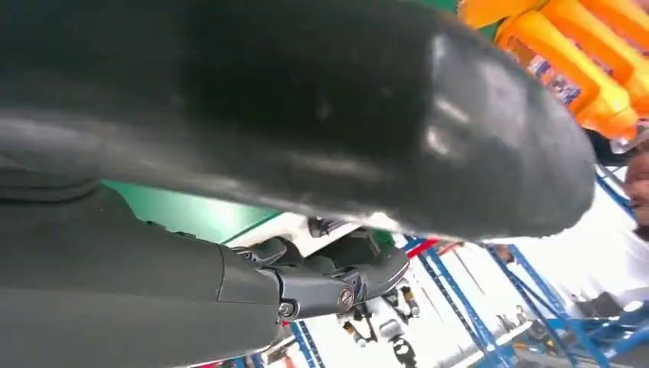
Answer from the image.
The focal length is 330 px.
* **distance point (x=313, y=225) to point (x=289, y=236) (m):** 0.126
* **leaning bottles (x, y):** (x=582, y=54)
